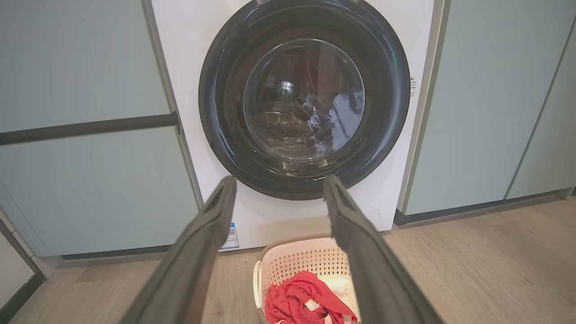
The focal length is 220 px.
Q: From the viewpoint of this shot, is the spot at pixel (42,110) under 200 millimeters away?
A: No.
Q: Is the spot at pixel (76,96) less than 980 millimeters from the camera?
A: Yes.
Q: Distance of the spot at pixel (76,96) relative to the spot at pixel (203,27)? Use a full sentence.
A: The segment joining the spot at pixel (203,27) and the spot at pixel (76,96) has a length of 329 millimeters.
